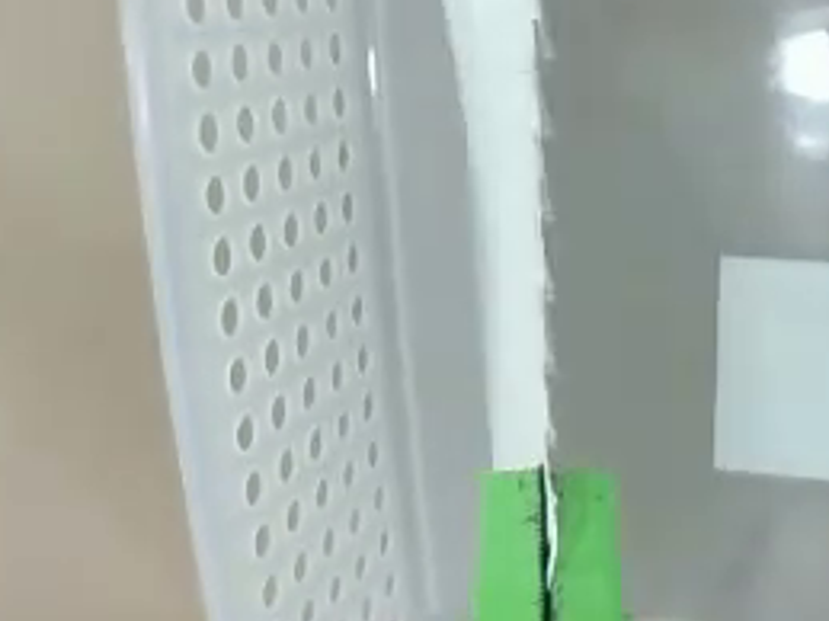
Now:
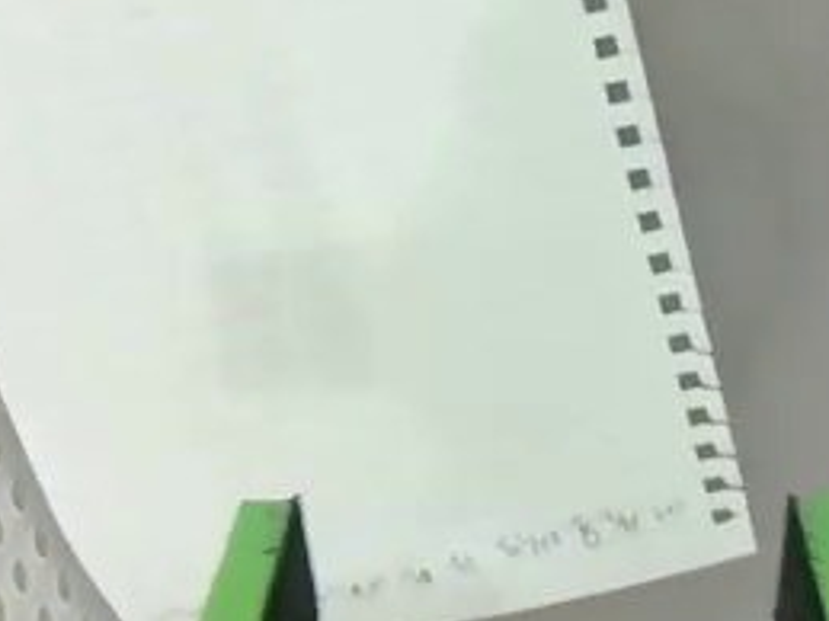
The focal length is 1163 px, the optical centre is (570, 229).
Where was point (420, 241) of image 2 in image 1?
[787, 336]
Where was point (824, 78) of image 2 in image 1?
out of view
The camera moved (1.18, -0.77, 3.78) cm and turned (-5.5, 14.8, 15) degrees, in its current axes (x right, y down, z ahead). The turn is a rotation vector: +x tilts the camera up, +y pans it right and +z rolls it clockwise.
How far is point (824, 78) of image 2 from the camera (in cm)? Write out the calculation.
Same point in image 1: out of view, so can't triangulate
Depth by eye ≈ 20.8 cm
